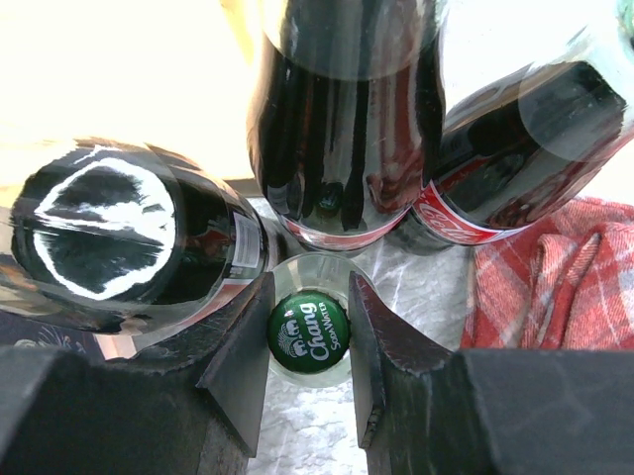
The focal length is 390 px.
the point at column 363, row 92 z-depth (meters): 0.07
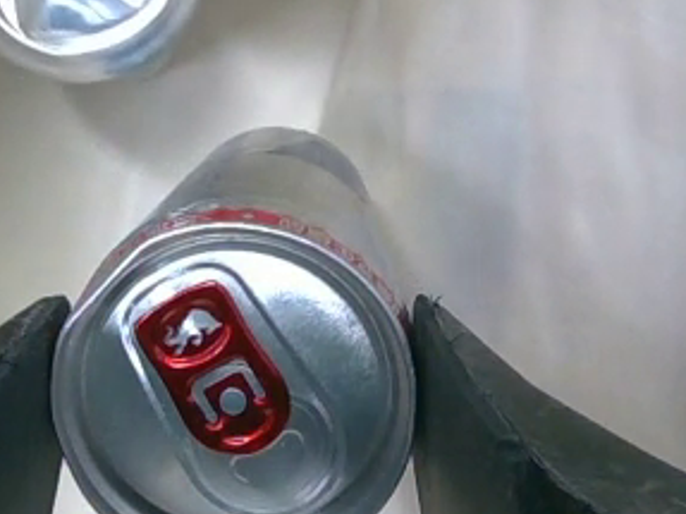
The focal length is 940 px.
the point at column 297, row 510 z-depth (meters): 0.13
